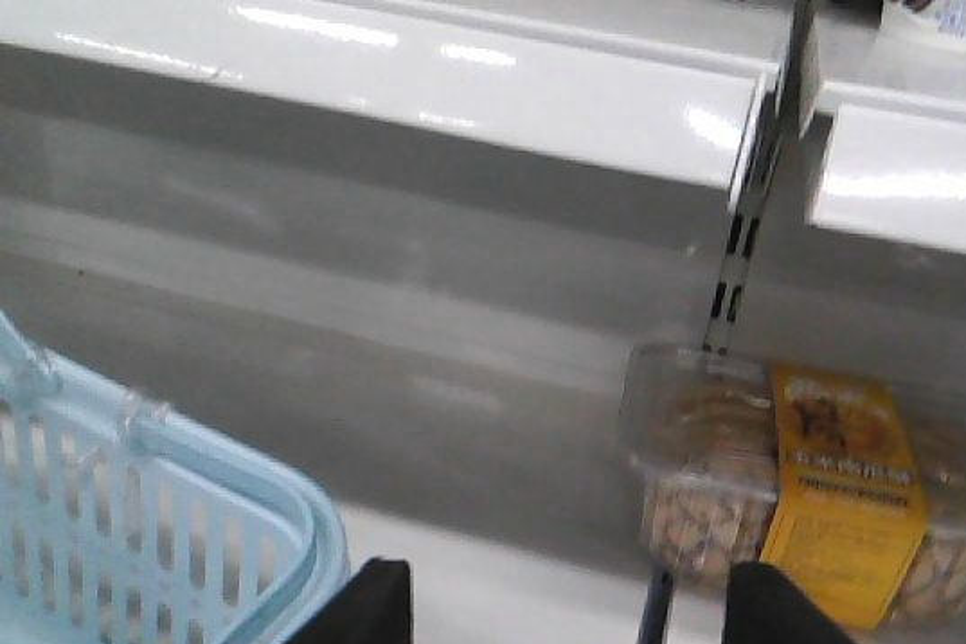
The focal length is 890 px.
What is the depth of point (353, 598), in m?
0.102
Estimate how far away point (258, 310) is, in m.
0.747
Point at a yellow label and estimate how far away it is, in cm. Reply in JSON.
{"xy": [849, 526], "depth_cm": 44.9}
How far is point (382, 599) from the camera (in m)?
0.102
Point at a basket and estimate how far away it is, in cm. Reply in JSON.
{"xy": [166, 553], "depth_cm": 40.0}
